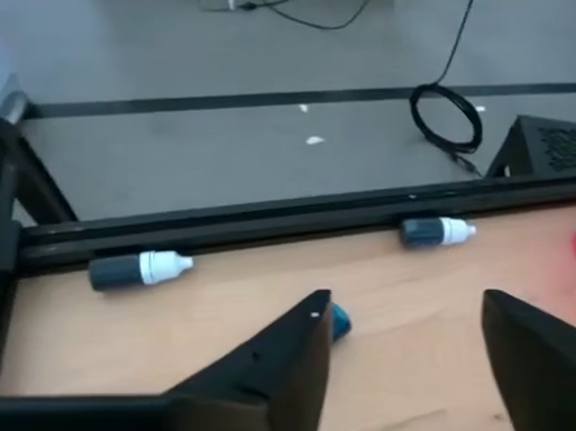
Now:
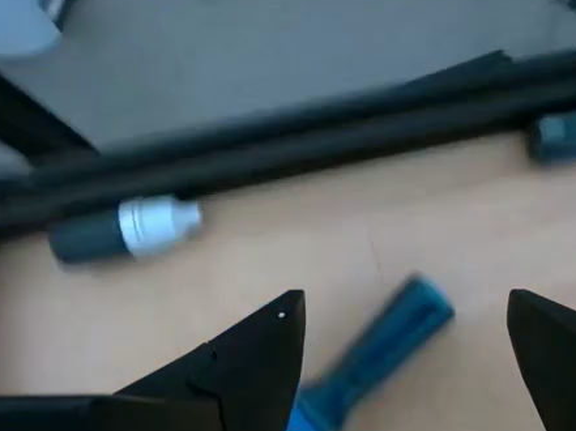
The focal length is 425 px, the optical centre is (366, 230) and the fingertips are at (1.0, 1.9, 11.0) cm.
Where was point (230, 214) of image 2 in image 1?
[206, 266]
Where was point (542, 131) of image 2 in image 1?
[405, 227]
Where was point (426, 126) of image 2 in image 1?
[337, 219]
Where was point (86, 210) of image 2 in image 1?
[113, 255]
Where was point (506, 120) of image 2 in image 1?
[386, 221]
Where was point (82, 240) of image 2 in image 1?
[112, 273]
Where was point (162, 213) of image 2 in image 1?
[168, 259]
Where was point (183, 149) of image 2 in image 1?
[184, 222]
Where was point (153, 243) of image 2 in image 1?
[160, 278]
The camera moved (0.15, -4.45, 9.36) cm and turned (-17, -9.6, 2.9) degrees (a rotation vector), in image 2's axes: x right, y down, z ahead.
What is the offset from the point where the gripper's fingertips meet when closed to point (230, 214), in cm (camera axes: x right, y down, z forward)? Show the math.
Match in image 1: (206, 266)
Lens distortion: small
Corrected for the turn = (206, 266) rotated by (17, 9.6, -2.9) degrees = (280, 146)
Disparity in y = 146 − 214 = -68 px
Pixels from centre = 146 − 230 = -84 px
Depth = (focal length × move down − pixels from centre × move ahead) ÷ disparity = (425 × (-4.45) − (-84) × 9.36) ÷ (-68) = (-1891.25 − (-786.24)) ÷ (-68) = -1105.01 ÷ (-68) = 16.3 cm
Right of the camera = (x − centre x) × depth ÷ focal length = (230 − 366) × 16.3 ÷ 425 = -5.2 cm
Down from the camera = (y − centre y) × depth ÷ focal length = (214 − 230) × 16.3 ÷ 425 = -0.6 cm
From the fingertips = (right, down, depth) − fingertips = (-5.2, -0.6, 16.3) − (1.0, 1.9, 11.0) = (-6.2, -2.5, 5.3) cm
Between the fingers? no
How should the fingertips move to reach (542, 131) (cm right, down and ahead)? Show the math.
Match in image 1: (405, 227)
Lens distortion: small
Corrected for the turn = (405, 227) rotated by (17, 9.6, -2.9) degrees = (479, 90)
Disparity in x = 479 − 542 = -63 px
Pixels from centre = 479 − 366 = 113 px
Depth = (focal length × move right − pixels from centre × move ahead) ÷ disparity = (425 × 0.15 − 113 × 9.36) ÷ (-63) = (63.75 − 1057.68) ÷ (-63) = -993.93 ÷ (-63) = 15.8 cm
Right of the camera = (x − centre x) × depth ÷ focal length = (542 − 366) × 15.8 ÷ 425 = 6.5 cm
Down from the camera = (y − centre y) × depth ÷ focal length = (131 − 230) × 15.8 ÷ 425 = -3.7 cm
From the fingertips = (right, down, depth) − fingertips = (6.5, -3.7, 15.8) − (1.0, 1.9, 11.0) = (5.5, -5.6, 4.8) cm
Between the fingers? no
